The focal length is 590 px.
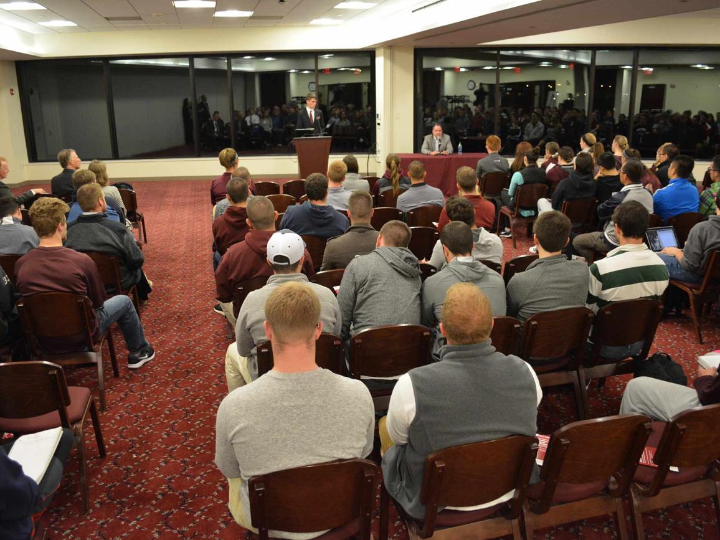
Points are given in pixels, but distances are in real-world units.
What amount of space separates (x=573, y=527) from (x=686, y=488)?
1.79 ft

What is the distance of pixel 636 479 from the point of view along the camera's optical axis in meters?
2.54

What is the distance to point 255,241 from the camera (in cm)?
412

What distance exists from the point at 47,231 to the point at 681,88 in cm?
1502

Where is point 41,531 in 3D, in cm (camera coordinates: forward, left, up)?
(246, 132, -108)

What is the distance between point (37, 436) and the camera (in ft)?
8.72

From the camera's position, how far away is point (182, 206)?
11252mm

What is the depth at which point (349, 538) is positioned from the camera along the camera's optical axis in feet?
7.49

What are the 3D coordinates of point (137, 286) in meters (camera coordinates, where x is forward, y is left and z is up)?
(5.90, 2.21, -0.17)

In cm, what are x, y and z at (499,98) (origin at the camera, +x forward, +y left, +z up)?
(1426, -336, 415)

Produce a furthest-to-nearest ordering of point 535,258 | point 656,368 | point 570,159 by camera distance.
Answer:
point 570,159 > point 535,258 > point 656,368

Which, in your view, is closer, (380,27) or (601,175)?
(601,175)

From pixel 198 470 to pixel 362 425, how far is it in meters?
1.66

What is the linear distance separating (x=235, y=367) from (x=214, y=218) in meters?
2.71

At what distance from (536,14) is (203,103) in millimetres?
9562

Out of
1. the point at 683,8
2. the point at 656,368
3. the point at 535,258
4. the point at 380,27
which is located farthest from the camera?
the point at 380,27

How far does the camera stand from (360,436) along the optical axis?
209 centimetres

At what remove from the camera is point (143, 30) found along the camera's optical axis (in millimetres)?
13412

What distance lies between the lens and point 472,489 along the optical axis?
2151 mm

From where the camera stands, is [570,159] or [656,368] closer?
[656,368]

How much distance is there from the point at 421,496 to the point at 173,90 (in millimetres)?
16368

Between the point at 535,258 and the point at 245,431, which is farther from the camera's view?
the point at 535,258

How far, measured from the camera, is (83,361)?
3.90m
